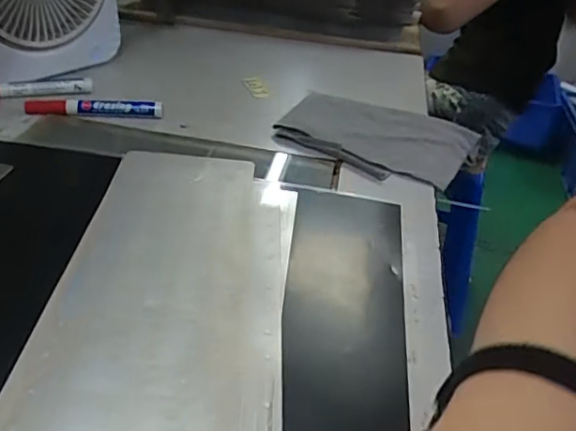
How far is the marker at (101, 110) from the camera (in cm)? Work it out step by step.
Opposite edges: (23, 106), (162, 110)
Actual size across the view ≈ 14.2 cm
Size in pixels = √((162 − 23)² + (110 − 106)²) = 139 px
Focal length ≈ 550 px
Distance = focal length × actual size ÷ size in pixels = 550 × 14.2 ÷ 139 = 56.2 cm
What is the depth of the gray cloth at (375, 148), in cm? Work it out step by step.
Opposite edges: (277, 122), (465, 160)
Actual size across the view ≈ 19.0 cm
Size in pixels = √((465 − 277)² + (160 − 122)²) = 192 px
Distance = focal length × actual size ÷ size in pixels = 550 × 19.0 ÷ 192 = 54.4 cm
